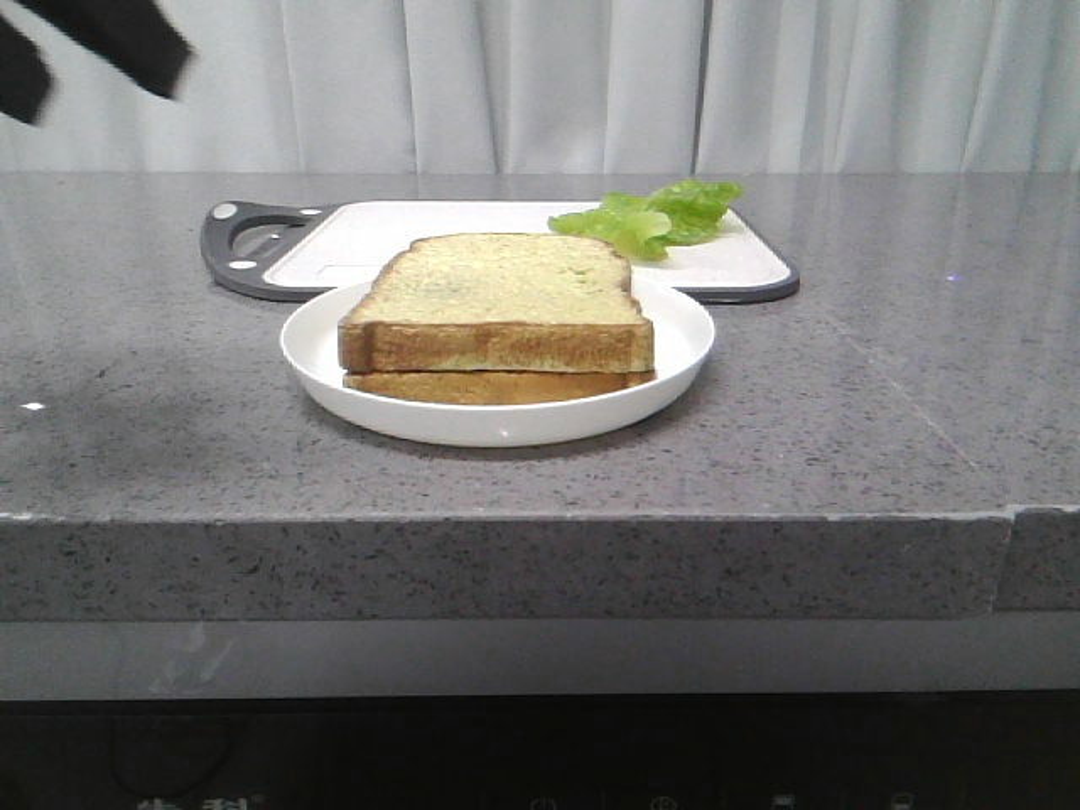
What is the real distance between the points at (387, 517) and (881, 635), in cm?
18.4
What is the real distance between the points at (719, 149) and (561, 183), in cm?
16.3
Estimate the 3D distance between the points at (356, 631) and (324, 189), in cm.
64.6
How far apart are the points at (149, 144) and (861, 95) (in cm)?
71.7
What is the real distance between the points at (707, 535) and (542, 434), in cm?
6.6
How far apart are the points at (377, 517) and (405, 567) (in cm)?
2.0
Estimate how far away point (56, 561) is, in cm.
26.3
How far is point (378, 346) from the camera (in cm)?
30.3
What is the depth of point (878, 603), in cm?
27.1
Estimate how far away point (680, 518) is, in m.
0.26
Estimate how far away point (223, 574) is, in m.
0.27
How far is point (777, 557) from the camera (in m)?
0.27
